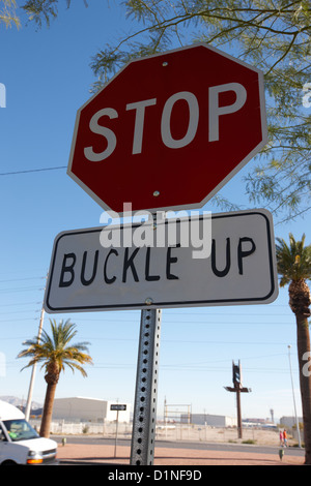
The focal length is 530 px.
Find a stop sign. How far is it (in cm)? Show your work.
Pixel: (169, 129)
Edge pixels: (74, 179), (262, 82)
Apparent span = √((262 − 74)² + (179 − 82)²) = 212 px
Real span ≈ 81.4 cm
Depth = focal length × real span / apparent span = 530 × 81.4 / 212 = 203.5 cm
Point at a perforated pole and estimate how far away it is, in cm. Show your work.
Pixel: (145, 390)
Edge pixels: (141, 464), (151, 309)
Apparent span = √((151 − 141)² + (464 − 309)²) = 155 px
Real span ≈ 49.3 cm
Depth = focal length × real span / apparent span = 530 × 49.3 / 155 = 168.6 cm
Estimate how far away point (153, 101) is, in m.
2.129
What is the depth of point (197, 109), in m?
2.025
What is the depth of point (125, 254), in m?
1.774
